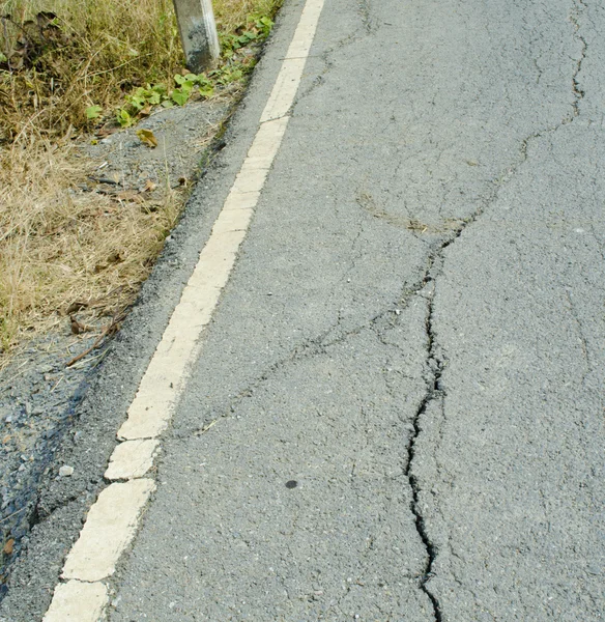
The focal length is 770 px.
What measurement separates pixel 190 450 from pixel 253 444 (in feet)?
0.63

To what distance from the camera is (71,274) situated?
350cm

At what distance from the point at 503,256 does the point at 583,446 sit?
1.02 m

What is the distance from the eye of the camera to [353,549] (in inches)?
78.4

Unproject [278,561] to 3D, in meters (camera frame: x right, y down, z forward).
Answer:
(-0.06, 0.64, 1.99)

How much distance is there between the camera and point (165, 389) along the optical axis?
2574 mm

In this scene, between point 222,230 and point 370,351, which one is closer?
point 370,351

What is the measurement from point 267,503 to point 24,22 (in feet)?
13.9

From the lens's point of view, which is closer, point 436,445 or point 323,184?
point 436,445

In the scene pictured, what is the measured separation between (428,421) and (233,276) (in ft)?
3.66

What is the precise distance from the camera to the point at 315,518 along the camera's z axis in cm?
208

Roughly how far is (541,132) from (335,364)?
2.00 metres

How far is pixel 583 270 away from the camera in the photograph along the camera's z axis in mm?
2881

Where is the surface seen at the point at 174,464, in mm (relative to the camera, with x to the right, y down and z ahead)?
(-379, 456, 2287)

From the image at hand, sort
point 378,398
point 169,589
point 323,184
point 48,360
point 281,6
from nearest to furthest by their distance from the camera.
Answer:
1. point 169,589
2. point 378,398
3. point 48,360
4. point 323,184
5. point 281,6

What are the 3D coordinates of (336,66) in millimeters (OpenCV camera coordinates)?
(215, -1560, 4938)

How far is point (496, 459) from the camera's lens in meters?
2.19

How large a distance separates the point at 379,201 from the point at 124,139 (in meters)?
1.96

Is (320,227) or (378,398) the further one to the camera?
(320,227)

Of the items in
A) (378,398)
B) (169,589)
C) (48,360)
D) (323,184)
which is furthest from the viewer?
(323,184)

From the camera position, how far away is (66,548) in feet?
6.84

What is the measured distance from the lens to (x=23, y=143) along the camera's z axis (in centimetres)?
454

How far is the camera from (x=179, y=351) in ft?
8.97
